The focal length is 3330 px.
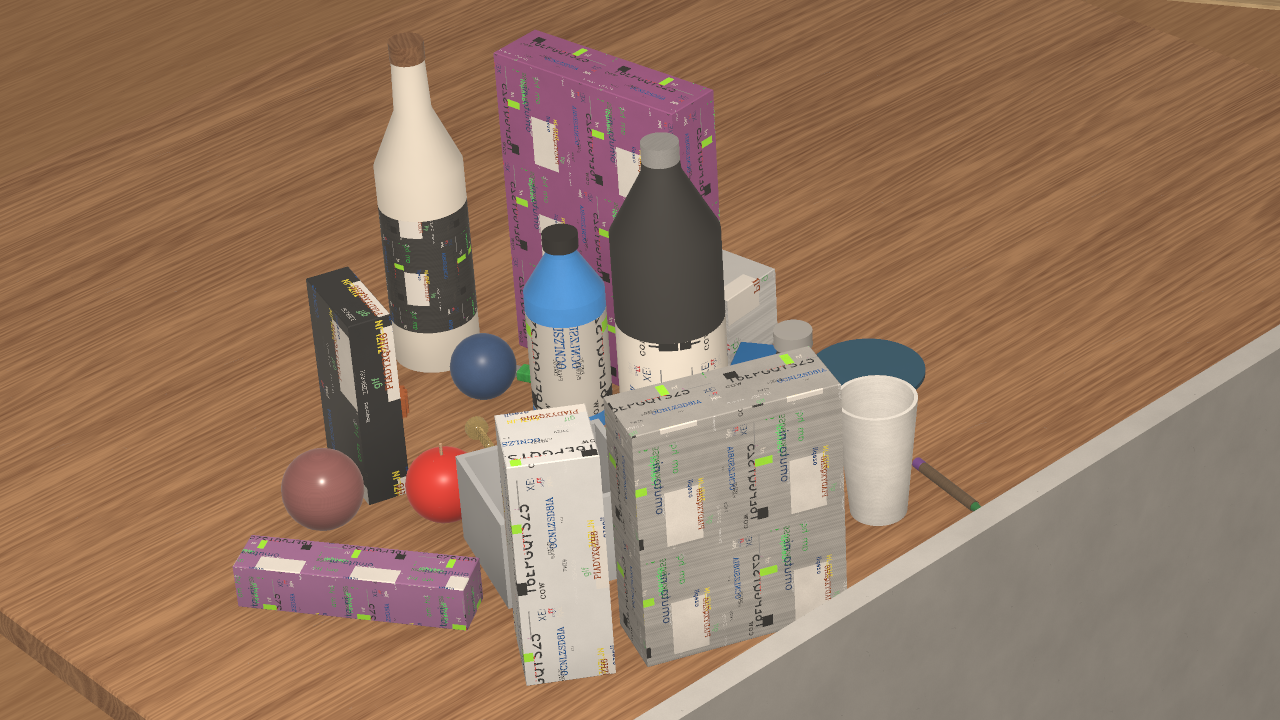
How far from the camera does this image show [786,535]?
98.22 inches

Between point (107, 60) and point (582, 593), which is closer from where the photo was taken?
point (582, 593)

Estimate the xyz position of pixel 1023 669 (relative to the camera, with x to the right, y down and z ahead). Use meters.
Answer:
(0.262, 0.211, 2.275)

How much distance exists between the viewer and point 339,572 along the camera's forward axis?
256.9 centimetres

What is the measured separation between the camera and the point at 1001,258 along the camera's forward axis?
9.817 feet

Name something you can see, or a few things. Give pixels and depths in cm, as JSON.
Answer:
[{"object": "cup", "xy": [878, 446], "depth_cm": 260.1}, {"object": "box", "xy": [359, 380], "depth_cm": 265.3}]

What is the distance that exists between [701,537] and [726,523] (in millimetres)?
21

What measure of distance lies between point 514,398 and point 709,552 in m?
0.41

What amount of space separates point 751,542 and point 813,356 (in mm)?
146

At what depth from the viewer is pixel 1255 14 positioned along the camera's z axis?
486.9 centimetres

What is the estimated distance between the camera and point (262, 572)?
8.467 ft

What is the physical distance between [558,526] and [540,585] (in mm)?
53

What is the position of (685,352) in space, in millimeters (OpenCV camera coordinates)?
(36, -6, 2611)

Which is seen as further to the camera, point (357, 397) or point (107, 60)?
point (107, 60)

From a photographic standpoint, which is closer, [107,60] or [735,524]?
[735,524]

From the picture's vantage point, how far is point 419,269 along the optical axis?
282.8 cm

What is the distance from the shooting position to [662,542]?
8.058 ft

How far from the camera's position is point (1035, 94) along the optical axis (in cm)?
325.4
